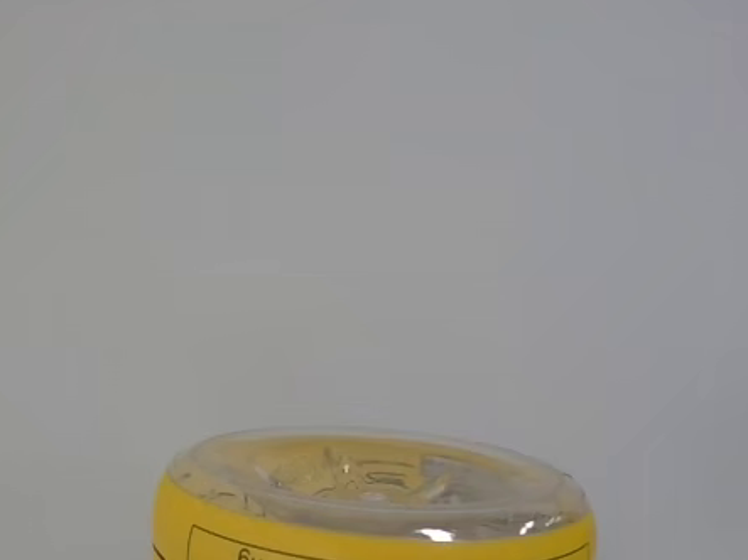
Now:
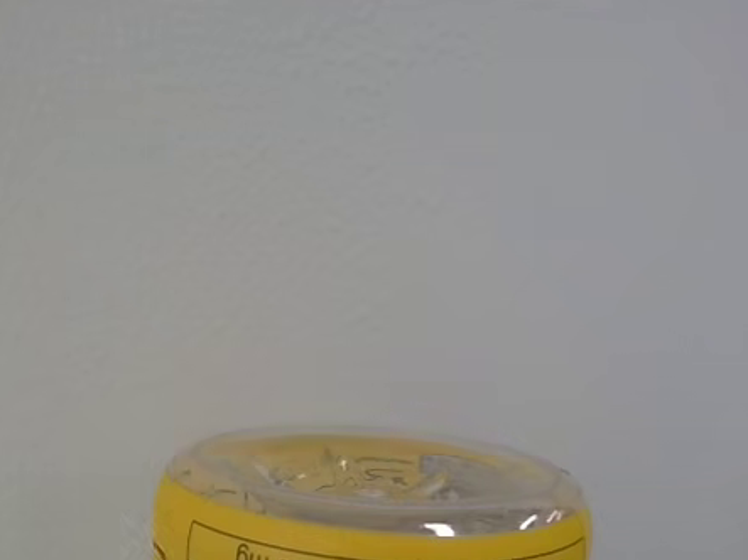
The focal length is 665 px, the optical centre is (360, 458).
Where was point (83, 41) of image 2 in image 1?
[192, 234]
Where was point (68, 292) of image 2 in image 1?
[191, 388]
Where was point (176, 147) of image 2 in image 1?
[251, 291]
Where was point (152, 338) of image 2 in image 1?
[241, 409]
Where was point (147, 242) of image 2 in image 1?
[236, 351]
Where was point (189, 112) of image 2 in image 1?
[258, 268]
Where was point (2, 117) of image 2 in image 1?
[149, 290]
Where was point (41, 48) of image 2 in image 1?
[168, 243]
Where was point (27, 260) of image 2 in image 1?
[167, 373]
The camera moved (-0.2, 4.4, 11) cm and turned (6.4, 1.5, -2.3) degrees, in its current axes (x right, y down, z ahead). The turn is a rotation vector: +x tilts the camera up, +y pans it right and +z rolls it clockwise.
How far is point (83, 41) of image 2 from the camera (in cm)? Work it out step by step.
Same point in image 1: (192, 234)
Lens distortion: small
Without the rotation = (192, 234) rotated by (-6.4, -1.5, 2.3) degrees = (186, 306)
Shift in y = 306 − 41 = 265 px
Pixels from centre = 306 − 458 = -152 px
Depth = (focal length × move down − pixels from centre × move ahead) ÷ shift = (665 × 4.4 − (-152) × 11) ÷ 265 = (2926 − (-1672)) ÷ 265 = 4598 ÷ 265 = 17.4 cm
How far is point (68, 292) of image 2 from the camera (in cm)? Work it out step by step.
Same point in image 1: (191, 388)
Lens distortion: small
Without the rotation = (191, 388) rotated by (-6.4, -1.5, 2.3) degrees = (175, 455)
Shift in y = 455 − 292 = 163 px
Pixels from centre = 455 − 458 = -3 px
Depth = (focal length × move down − pixels from centre × move ahead) ÷ shift = (665 × 4.4 − (-3) × 11) ÷ 163 = (2926 − (-33)) ÷ 163 = 2959 ÷ 163 = 18.2 cm
